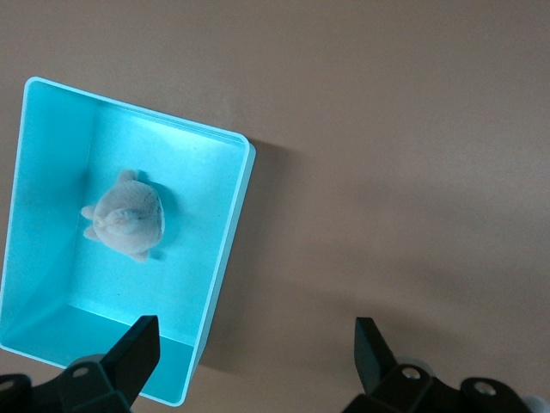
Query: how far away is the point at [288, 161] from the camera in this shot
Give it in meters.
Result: 0.419 m, roughly.
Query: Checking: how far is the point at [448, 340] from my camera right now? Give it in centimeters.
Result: I'd estimate 43.9 cm.
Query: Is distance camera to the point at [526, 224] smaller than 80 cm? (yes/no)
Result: yes
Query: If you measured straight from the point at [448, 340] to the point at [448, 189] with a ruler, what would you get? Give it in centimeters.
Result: It comes to 20.1 cm.
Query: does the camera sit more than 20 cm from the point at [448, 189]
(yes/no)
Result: yes
